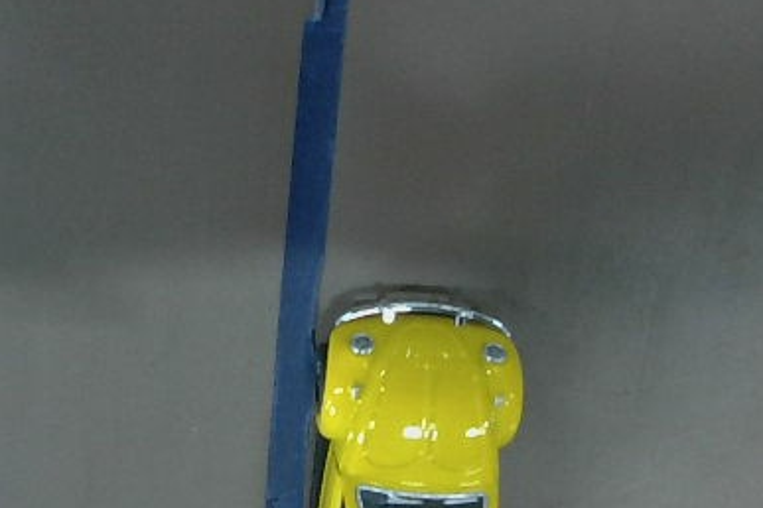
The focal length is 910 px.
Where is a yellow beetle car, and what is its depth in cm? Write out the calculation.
Location: (418, 414)
Edge pixels: (321, 489), (498, 503)
Apparent size = √((498 - 321)² + (503 - 489)²) = 178 px
Physical size ≈ 4.2 cm
Depth = focal length × physical size / apparent size = 910 × 4.2 / 178 = 21.5 cm
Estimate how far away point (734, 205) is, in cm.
22.7
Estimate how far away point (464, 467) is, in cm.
20.7
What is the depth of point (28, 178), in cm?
21.8
